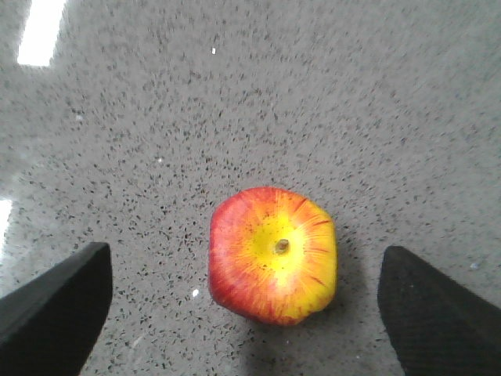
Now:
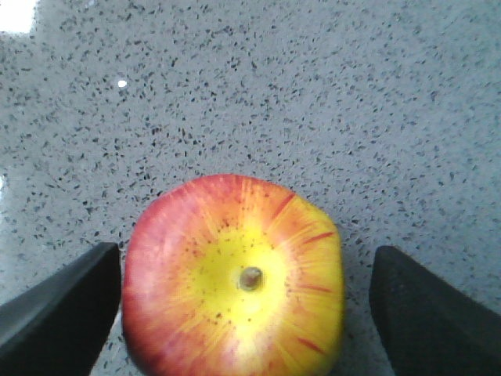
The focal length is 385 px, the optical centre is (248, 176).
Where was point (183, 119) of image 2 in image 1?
[227, 152]
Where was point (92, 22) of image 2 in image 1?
[165, 84]
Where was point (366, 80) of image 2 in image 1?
[355, 128]
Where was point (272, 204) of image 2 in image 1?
[293, 203]
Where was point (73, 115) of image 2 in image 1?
[153, 148]
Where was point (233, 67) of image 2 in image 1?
[261, 117]
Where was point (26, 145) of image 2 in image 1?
[122, 167]
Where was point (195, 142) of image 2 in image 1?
[235, 169]
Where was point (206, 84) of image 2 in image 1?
[242, 129]
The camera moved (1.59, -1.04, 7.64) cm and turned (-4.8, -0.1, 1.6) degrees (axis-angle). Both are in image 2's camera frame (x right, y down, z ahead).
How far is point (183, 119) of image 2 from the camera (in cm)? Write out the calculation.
In image 1: (227, 152)
Lens distortion: small
With the camera's turn undone = (227, 152) rotated by (4.8, 0.1, -1.6) degrees = (226, 120)
Shift in x = 226 - 183 = 43 px
Pixels from centre = 226 - 248 = -22 px
Depth = (focal length * move right - pixels from centre * move ahead) / shift = (385 * 1.59 - (-22) * 7.64) / 43 = (612.15 - (-168.08)) / 43 = 780.23 / 43 = 18.1 cm
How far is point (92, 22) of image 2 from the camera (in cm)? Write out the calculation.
In image 1: (165, 84)
Lens distortion: small
With the camera's turn undone = (165, 84) rotated by (4.8, 0.1, -1.6) degrees = (161, 52)
Shift in x = 161 - 92 = 69 px
Pixels from centre = 161 - 248 = -87 px
Depth = (focal length * move right - pixels from centre * move ahead) / shift = (385 * 1.59 - (-87) * 7.64) / 69 = (612.15 - (-664.68)) / 69 = 1276.83 / 69 = 18.5 cm
